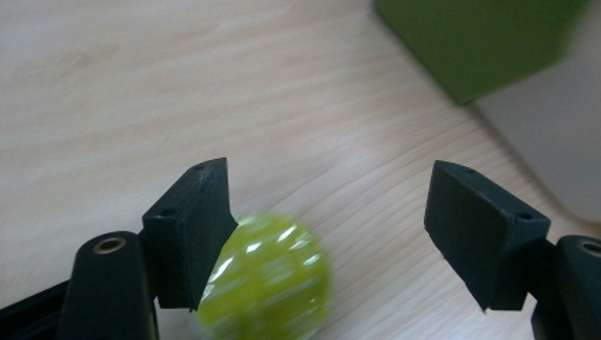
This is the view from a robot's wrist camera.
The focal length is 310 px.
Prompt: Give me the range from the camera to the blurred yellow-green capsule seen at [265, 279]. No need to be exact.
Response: 133 mm

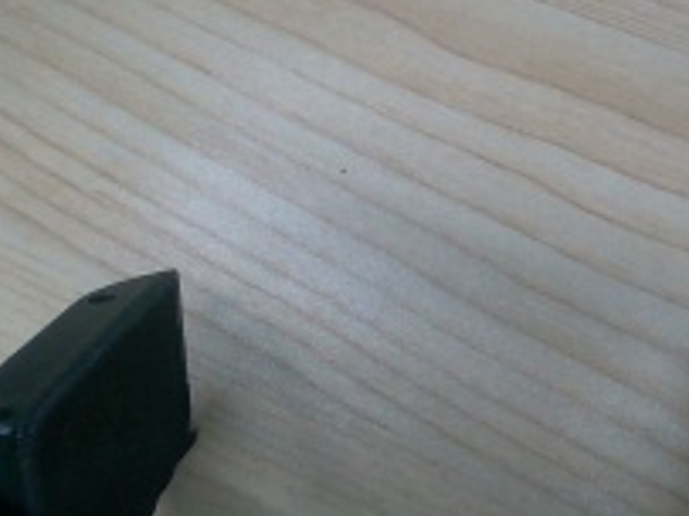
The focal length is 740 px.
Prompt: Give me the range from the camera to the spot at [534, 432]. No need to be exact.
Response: 98 mm

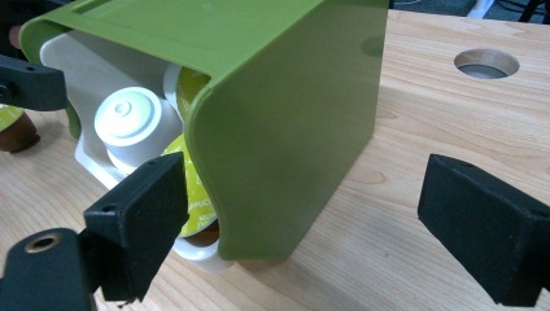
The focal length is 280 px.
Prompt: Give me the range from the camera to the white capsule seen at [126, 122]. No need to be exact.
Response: 148 mm

